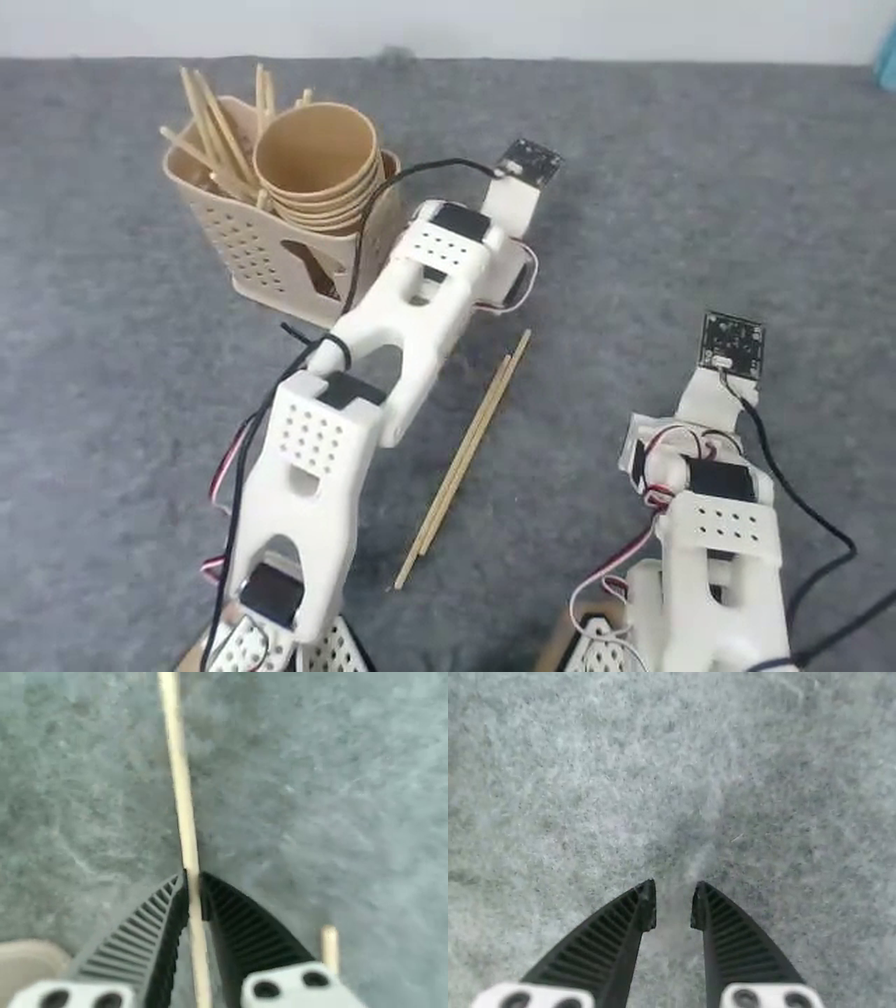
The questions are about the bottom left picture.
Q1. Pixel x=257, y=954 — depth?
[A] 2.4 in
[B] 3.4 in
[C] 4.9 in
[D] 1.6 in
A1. [B] 3.4 in

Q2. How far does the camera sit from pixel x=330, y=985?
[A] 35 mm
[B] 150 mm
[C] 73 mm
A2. [C] 73 mm

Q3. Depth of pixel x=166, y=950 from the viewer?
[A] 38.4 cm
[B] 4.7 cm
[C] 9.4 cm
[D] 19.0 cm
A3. [C] 9.4 cm

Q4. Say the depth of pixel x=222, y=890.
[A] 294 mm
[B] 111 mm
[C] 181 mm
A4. [B] 111 mm

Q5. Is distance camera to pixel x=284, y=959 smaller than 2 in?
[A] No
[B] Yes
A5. [A] No

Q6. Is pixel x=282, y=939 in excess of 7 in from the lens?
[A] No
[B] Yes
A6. [A] No

